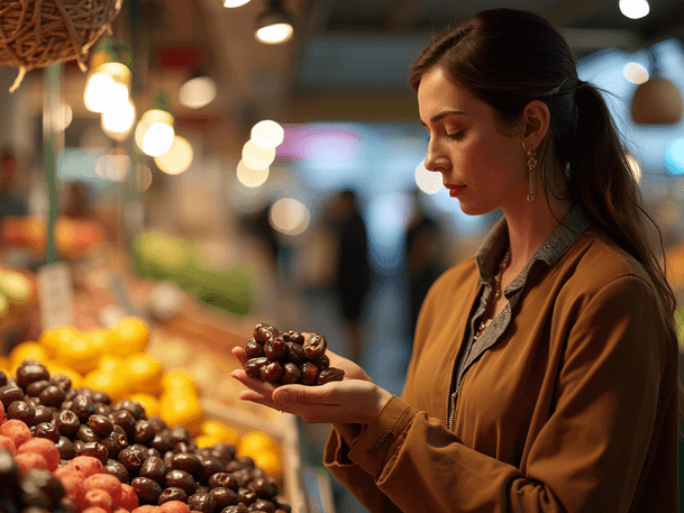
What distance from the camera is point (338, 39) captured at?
10.2m

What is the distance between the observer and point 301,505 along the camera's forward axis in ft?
6.05

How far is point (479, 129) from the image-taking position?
53.3 inches

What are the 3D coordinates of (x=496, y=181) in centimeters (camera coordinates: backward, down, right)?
(-139, -17, 35)

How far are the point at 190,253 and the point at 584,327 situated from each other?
17.1 feet

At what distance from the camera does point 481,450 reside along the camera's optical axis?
134cm

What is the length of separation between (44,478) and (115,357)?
4.92ft

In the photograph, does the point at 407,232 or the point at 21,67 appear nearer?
the point at 21,67

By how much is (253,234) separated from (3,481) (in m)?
9.08

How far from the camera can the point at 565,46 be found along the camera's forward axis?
1434 mm

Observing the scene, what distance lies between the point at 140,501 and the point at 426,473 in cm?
69

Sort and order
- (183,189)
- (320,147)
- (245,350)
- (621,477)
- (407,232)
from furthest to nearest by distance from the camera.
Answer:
(320,147), (183,189), (407,232), (245,350), (621,477)

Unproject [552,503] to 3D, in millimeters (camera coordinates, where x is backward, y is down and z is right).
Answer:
(-1145, 463, 393)

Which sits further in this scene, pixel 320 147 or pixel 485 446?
pixel 320 147

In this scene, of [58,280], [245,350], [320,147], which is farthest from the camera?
[320,147]

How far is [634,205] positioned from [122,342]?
1.87 m

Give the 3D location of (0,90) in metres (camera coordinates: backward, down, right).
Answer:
(-5.82, -1.63, -3.35)

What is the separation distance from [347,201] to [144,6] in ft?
9.98

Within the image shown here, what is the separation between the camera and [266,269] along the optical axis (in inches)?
322

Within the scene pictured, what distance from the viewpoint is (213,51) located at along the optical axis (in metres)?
7.76

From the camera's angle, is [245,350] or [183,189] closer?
[245,350]

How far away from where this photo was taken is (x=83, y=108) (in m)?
11.3

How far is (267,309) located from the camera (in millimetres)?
5731
